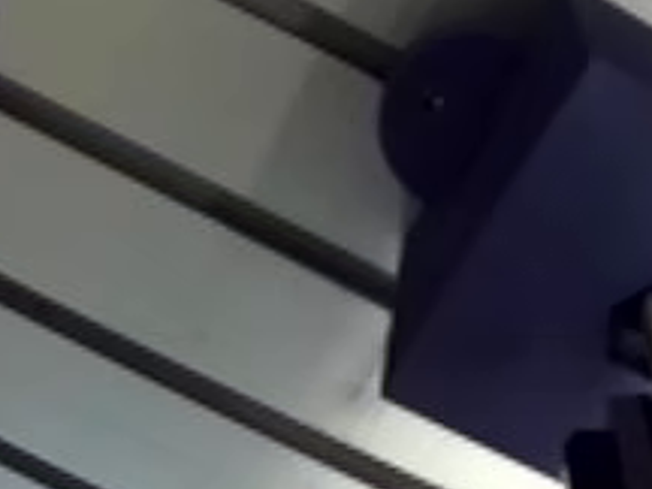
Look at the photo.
Do you think the blue block at (553, 203) or the spot at (366, 221) is closer to the camera? The blue block at (553, 203).
If I'm looking through this camera, how far away is the spot at (481, 152)? Around 22.9 centimeters.
is the spot at (568, 393) behind the spot at (421, 101) depth-wise Nope.
